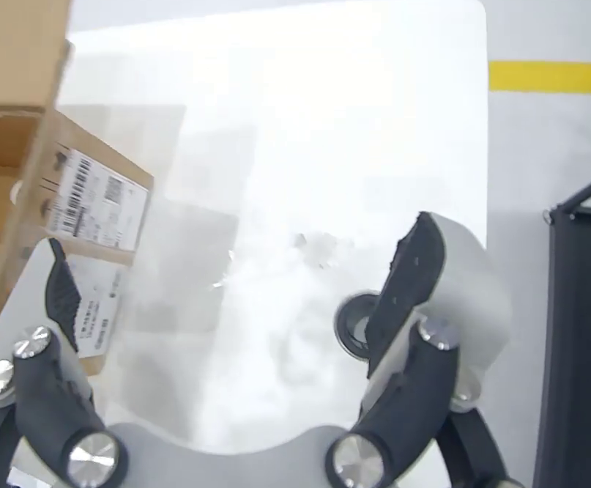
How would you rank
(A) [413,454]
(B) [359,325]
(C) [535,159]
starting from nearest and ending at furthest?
(A) [413,454]
(B) [359,325]
(C) [535,159]

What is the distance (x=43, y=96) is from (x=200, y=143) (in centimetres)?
18.0

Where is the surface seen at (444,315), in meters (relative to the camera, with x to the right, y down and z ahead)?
(0.034, 0.016, 0.085)

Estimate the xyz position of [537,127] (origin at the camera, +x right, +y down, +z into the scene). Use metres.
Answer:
(0.641, -0.309, 0.970)

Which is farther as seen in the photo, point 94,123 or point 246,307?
point 94,123

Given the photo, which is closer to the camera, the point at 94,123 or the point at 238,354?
the point at 238,354

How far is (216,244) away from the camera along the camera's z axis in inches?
14.82

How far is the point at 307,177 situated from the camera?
1.228ft

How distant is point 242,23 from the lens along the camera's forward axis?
0.43 m

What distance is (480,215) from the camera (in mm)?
341

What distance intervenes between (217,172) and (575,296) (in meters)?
0.85

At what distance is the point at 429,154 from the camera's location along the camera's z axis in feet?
1.18

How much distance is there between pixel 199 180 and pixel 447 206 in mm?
263

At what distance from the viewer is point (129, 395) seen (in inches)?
14.18

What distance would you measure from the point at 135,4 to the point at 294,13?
4.507 feet

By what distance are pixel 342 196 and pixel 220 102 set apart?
0.19 meters

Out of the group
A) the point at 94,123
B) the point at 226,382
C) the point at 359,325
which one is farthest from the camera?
the point at 94,123

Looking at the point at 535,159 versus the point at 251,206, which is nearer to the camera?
the point at 251,206

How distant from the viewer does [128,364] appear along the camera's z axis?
366 millimetres

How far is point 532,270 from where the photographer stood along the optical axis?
2.923 ft

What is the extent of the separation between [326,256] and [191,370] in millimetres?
181

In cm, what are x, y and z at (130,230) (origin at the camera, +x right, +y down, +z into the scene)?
(-18.3, -1.3, 36.3)

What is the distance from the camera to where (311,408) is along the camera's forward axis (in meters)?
0.33
